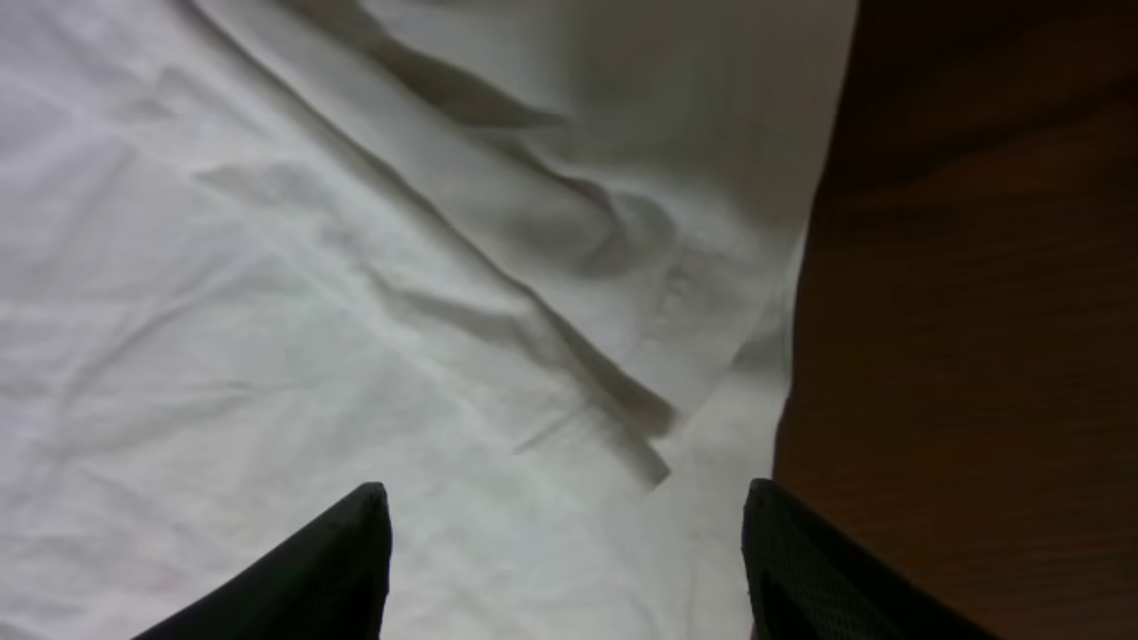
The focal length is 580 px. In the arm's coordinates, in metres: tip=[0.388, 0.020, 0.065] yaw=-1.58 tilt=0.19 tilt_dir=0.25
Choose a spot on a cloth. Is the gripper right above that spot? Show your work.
Cloth: pixel (404, 228)
Going straight down, the gripper lands at: (577, 373)
Offset right in the picture: about -0.048 m
Offset up in the picture: about 0.042 m
Picture right, in the arm's axes = (cos(yaw), sin(yaw)) = (cos(-1.58), sin(-1.58)) = (-0.009, -1.000)
Picture up, in the arm's axes = (-sin(yaw), cos(yaw)) = (1.000, -0.009)
Move = offset right * picture right + offset up * picture up = -0.048 * (-0.009, -1.000) + 0.042 * (1.000, -0.009) = (0.042, 0.048) m
New position = tip + move = (0.388, 0.020) + (0.042, 0.048) = (0.430, 0.068) m
Distance to move = sqrt(0.042^2 + 0.048^2) = 0.064 m
Lined up (within 0.02 m)? 0.064 >= 0.02, so no
